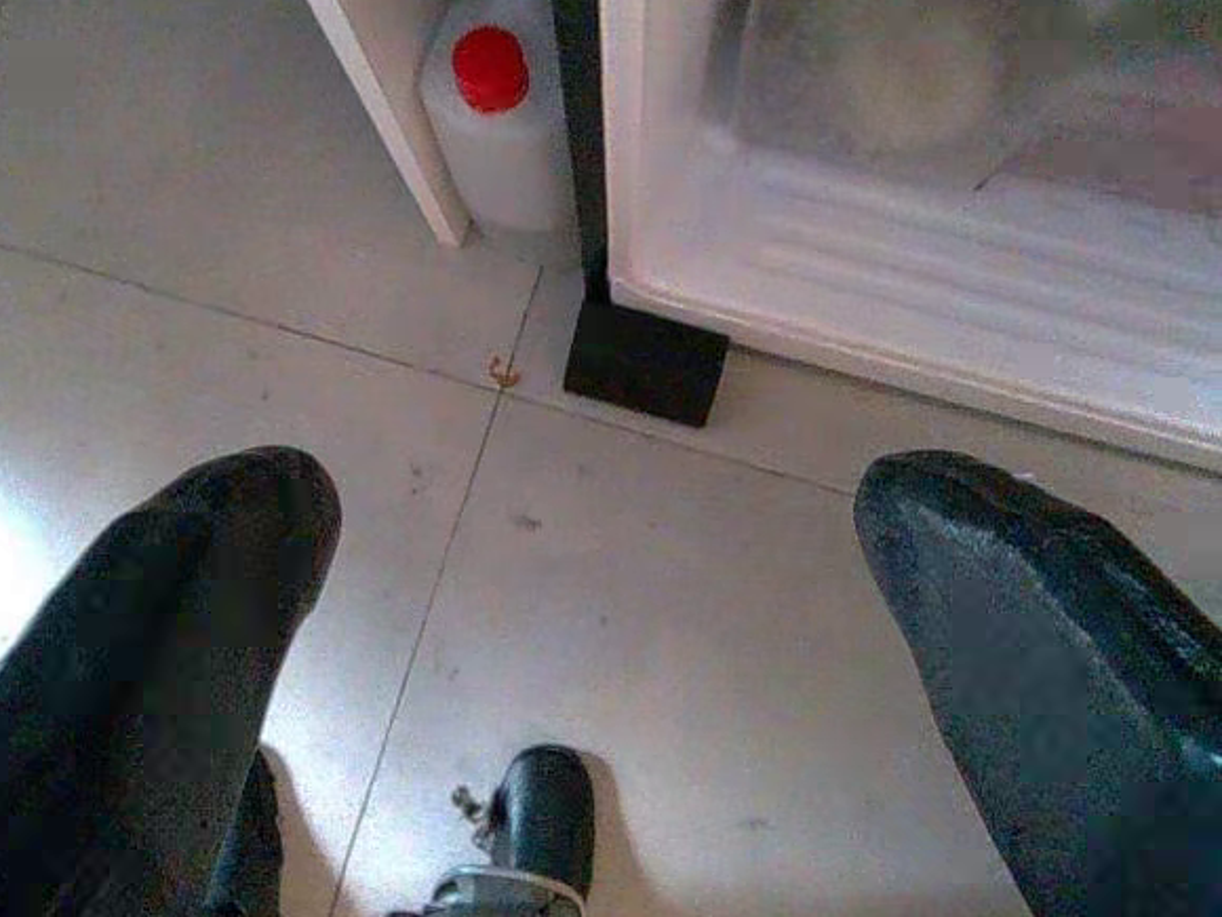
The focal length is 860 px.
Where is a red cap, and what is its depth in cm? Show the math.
Pixel: (491, 95)
Endpoints: (477, 27), (502, 111)
Apparent span = sqrt((502 - 477)^2 + (111 - 27)^2) = 88 px
Actual span ≈ 4.4 cm
Depth = focal length * actual span / apparent span = 860 * 4.4 / 88 = 43.0 cm
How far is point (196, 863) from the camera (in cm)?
7.0
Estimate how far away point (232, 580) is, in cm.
7.6
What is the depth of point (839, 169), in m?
0.52
